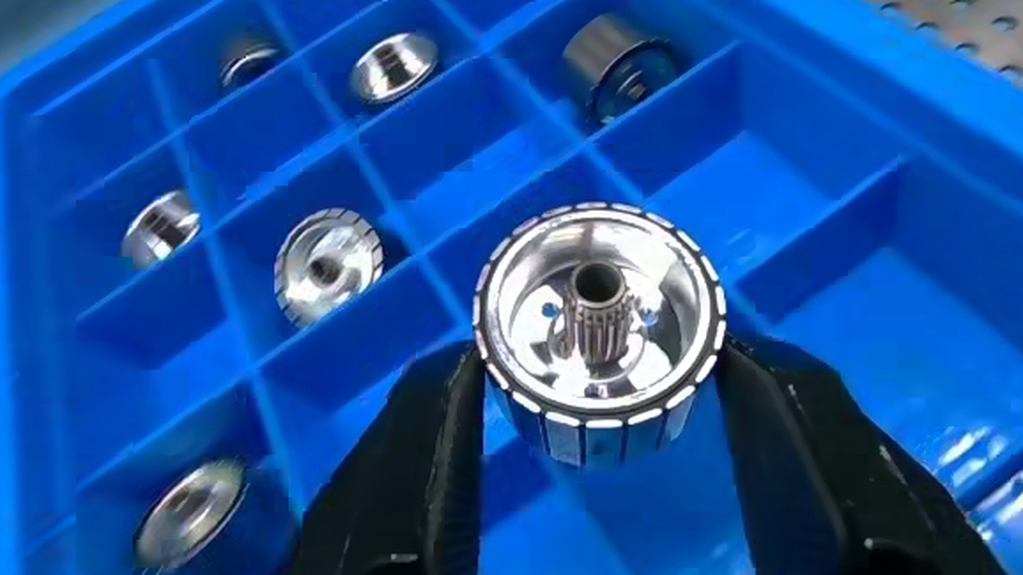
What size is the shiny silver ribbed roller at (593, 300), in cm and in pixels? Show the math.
Physical size ≈ 3.9 cm
Opposite edges: (555, 209), (654, 447)
Size in the image = √((654 - 555)² + (447 - 209)²) = 258 px
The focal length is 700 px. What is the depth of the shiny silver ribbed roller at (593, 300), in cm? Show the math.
Depth = focal length × physical size / size in the image = 700 × 3.9 / 258 = 10.6 cm
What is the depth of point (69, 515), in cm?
15.9
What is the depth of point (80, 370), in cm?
19.4
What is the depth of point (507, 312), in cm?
10.6
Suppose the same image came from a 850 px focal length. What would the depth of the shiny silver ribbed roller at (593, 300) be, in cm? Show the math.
Depth = focal length × physical size / size in the image = 850 × 3.9 / 258 = 12.8 cm
